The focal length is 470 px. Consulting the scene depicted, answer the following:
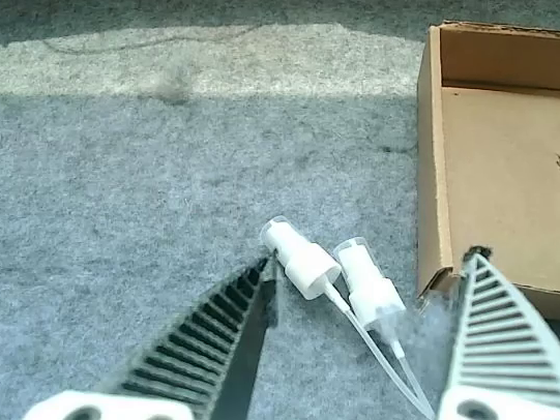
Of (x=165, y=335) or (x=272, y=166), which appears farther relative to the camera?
(x=272, y=166)

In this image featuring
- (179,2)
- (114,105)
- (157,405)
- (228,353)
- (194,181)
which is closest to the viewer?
(157,405)

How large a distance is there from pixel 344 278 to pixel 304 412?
65 mm

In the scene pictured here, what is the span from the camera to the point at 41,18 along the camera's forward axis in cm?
34.0

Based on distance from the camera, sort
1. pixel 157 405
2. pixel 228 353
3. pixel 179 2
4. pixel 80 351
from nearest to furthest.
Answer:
pixel 157 405 < pixel 228 353 < pixel 80 351 < pixel 179 2

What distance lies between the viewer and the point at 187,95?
300 mm

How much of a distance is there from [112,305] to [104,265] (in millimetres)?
23

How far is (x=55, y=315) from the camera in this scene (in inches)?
9.27

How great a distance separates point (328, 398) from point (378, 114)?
167mm

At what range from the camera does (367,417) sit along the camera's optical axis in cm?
20.8

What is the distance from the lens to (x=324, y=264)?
218 millimetres

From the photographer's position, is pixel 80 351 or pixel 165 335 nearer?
pixel 165 335

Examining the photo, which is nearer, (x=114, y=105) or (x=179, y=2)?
(x=114, y=105)

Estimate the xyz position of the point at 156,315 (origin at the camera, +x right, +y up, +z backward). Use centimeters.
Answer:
(-6.1, -5.2, -23.3)

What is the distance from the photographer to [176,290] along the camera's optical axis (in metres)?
0.24

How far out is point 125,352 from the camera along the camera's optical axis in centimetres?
22.6

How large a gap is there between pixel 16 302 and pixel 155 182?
92 mm

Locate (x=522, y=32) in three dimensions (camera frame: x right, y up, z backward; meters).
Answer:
(0.137, 0.100, -0.260)

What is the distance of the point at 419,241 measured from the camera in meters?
0.24

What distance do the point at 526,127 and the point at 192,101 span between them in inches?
8.07

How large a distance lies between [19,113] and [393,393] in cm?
27.3

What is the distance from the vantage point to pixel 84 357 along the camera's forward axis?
0.739 ft

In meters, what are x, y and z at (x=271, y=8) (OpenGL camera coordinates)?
(-0.006, 0.146, -0.337)
